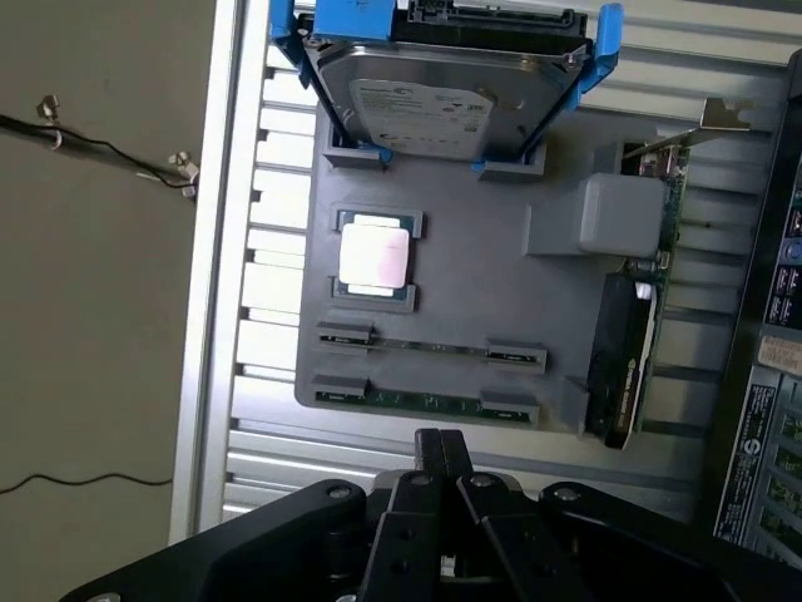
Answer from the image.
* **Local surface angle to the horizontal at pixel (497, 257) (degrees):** 1
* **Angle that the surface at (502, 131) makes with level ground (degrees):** 88
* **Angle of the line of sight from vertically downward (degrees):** 5
